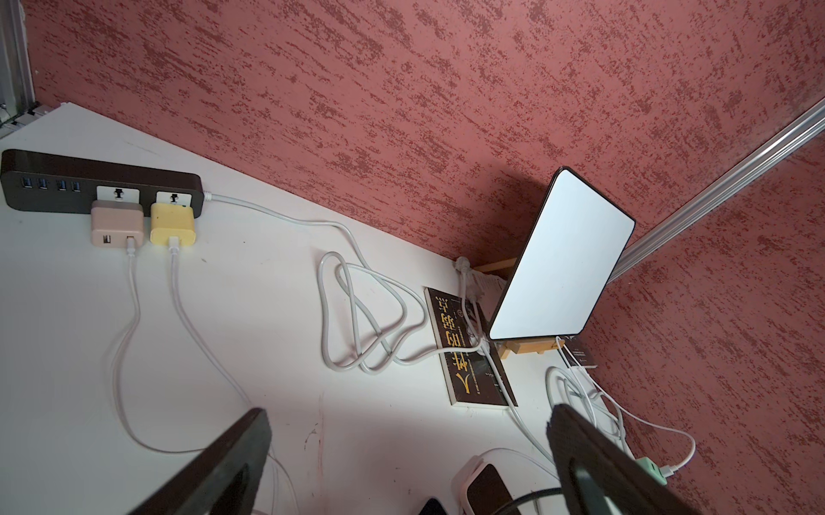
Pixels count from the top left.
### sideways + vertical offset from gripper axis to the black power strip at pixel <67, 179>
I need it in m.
Left: 0.34 m, up: 0.02 m

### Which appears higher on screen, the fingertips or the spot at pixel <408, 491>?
The fingertips

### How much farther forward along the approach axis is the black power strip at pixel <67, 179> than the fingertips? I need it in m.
0.23 m

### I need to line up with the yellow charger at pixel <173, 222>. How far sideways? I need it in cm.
Left: 28 cm

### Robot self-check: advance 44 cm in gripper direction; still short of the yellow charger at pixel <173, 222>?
No

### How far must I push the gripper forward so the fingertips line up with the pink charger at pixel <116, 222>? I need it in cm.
23 cm

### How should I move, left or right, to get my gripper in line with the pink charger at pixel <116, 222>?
Left

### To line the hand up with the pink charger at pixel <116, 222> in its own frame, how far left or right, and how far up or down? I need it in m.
Left: 0.31 m, down: 0.02 m

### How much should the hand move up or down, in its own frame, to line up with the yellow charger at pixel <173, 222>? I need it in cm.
Down: 4 cm

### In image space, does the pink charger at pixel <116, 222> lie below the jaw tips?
No

